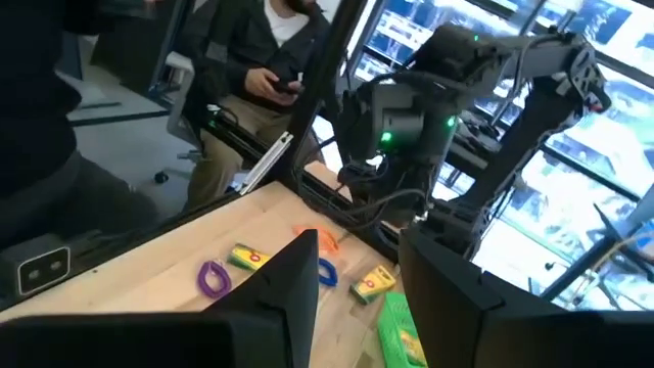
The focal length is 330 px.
| the spot at column 99, row 145 camera range | 1.8 m. |
| viewer distance to the spot at column 618, row 35 | 2.8 m. |
| the spot at column 562, row 182 distance from viewpoint | 3.0 m. |
| measured depth of the spot at column 568, row 163 | 3.0 m. |
| measured distance the spot at column 86, row 135 to the spot at column 618, row 35 | 4.0 m. |
